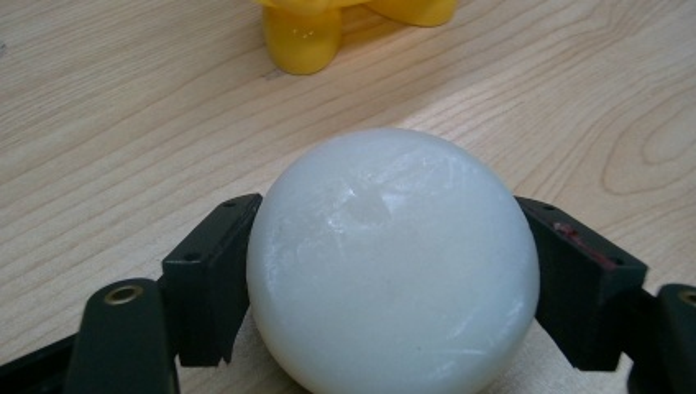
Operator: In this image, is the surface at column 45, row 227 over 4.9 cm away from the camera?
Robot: Yes
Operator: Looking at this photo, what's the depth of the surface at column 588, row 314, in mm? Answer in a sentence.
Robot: Seen from the camera, the surface at column 588, row 314 lies at a depth of 68 mm.
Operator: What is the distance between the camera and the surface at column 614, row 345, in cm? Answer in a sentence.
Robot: The surface at column 614, row 345 lies at roughly 6.8 cm from the camera.
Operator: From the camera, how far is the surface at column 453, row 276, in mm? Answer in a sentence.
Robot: Seen from the camera, the surface at column 453, row 276 lies at a depth of 69 mm.
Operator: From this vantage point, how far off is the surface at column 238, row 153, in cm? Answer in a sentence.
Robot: From the lens, the surface at column 238, row 153 is about 12.8 cm away.
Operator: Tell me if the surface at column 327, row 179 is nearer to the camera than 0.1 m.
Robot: Yes
